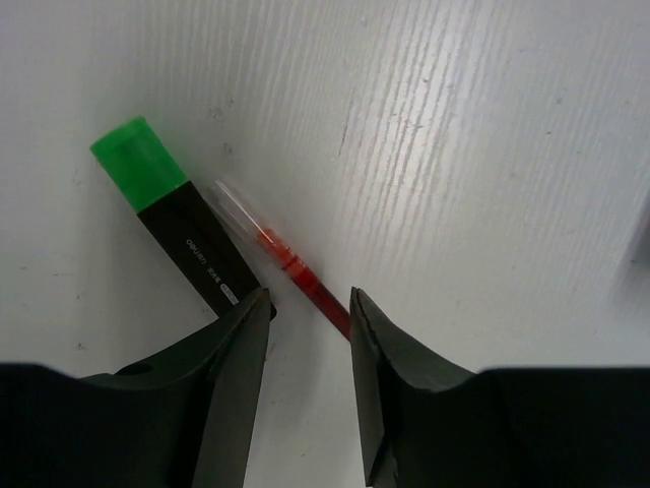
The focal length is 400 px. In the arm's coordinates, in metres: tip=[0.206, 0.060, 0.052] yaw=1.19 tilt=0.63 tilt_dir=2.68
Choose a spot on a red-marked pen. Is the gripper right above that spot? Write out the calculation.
Red-marked pen: pixel (229, 207)
Spot straight below the gripper: (307, 264)
Gap right in the image ≈ -0.035 m
Gap up in the image ≈ 0.027 m
Image right, in the arm's axes = (cos(yaw), sin(yaw)) = (cos(1.19), sin(1.19)) = (0.372, 0.928)
Image up, in the arm's axes = (-sin(yaw), cos(yaw)) = (-0.928, 0.372)
Move = gap right · image right + gap up · image up = -0.035 · (0.372, 0.928) + 0.027 · (-0.928, 0.372) = (-0.038, -0.022) m
Goal = tip + move = (0.206, 0.060) + (-0.038, -0.022) = (0.168, 0.038) m
Length of the move = √((-0.038)² + (-0.022)²) = 0.044 m
Lined up (within 0.02 m)? 0.044 ≥ 0.02, so no
